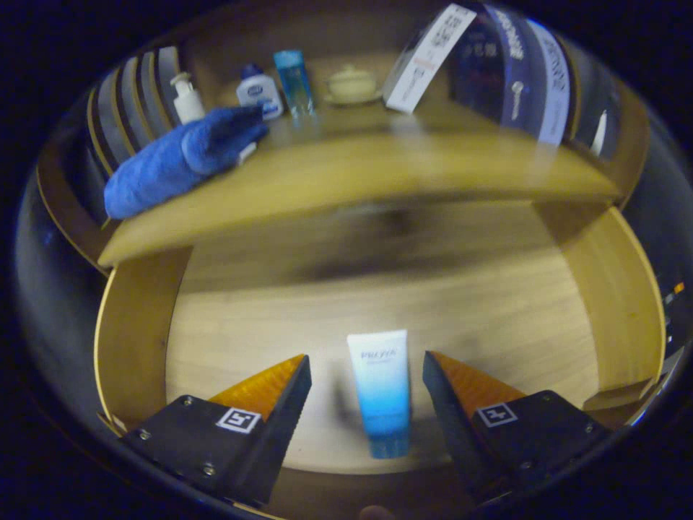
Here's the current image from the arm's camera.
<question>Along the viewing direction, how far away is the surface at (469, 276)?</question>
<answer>Depth: 8.2 inches.</answer>
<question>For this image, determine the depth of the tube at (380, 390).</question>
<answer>The camera is 6.0 inches from the tube at (380, 390).</answer>
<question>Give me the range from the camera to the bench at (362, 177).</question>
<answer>It's roughly 5.5 inches from the lens.</answer>
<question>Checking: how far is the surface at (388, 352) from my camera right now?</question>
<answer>About 6.7 inches from the camera.</answer>
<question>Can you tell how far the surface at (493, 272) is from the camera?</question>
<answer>It's about 8.2 inches away.</answer>
